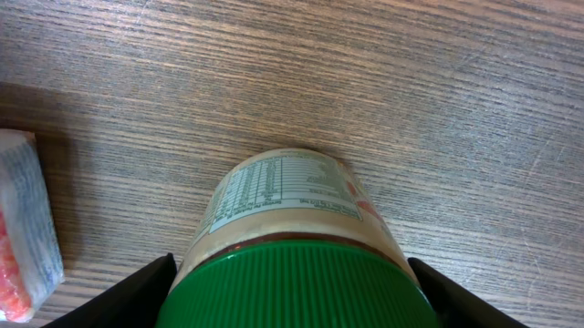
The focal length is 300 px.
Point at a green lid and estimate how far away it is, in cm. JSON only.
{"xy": [305, 283], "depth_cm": 5.7}
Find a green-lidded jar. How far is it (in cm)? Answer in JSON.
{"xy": [295, 263], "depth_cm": 6.0}
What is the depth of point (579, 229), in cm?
13.5
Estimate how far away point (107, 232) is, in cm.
13.1
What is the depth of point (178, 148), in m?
0.12
